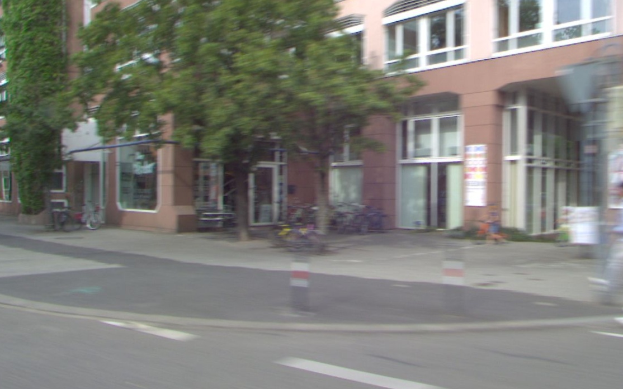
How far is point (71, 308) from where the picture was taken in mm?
7992

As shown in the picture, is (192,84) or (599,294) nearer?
(599,294)

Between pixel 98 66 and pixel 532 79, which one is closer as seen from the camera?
pixel 98 66

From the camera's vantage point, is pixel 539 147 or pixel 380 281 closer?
pixel 380 281

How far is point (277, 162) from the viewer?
2361 centimetres

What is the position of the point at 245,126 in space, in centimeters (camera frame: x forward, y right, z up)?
(1520, -173, 176)

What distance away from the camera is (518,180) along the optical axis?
18.1 m

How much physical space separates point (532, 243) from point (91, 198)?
64.6 feet

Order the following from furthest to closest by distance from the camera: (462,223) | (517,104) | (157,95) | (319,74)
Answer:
(462,223) → (517,104) → (157,95) → (319,74)

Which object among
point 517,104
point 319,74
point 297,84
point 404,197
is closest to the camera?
point 297,84

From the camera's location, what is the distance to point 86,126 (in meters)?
25.4

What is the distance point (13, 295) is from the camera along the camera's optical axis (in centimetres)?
904

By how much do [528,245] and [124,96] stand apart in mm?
12277

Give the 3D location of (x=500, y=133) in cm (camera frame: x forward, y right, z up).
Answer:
(1787, 637, 199)

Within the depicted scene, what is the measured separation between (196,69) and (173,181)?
5634 millimetres

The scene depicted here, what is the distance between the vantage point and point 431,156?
843 inches

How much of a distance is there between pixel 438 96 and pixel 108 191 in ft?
48.1

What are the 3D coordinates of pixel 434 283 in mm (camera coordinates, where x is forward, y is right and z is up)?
(9346, 2145, -1494)

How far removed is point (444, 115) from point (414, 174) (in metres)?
2.67

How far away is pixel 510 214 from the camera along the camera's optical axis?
18243 mm

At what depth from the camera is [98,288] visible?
940 centimetres

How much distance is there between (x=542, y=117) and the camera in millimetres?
19762

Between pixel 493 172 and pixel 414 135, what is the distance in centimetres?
472
